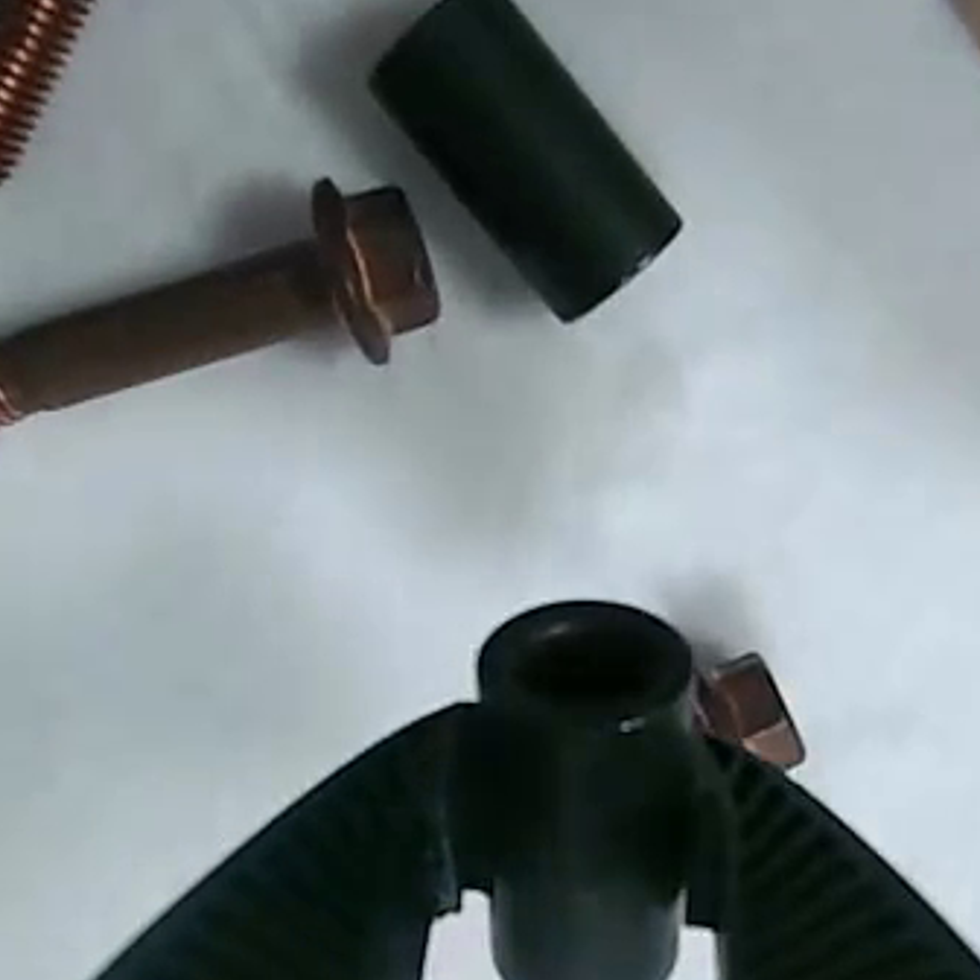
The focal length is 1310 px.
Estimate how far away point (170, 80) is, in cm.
14.2
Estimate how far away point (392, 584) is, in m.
0.157
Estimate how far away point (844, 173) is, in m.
0.153
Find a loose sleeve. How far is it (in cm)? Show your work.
Position in the image: (523, 147)
Opposite edges: (419, 19), (632, 278)
Span in the image = √((632 − 419)² + (278 − 19)²) = 335 px
Physical span ≈ 3.3 cm
Depth = focal length × physical span ÷ span in the image = 1310 × 3.3 ÷ 335 = 12.9 cm
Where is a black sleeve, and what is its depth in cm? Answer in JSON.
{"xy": [584, 800], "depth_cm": 11.2}
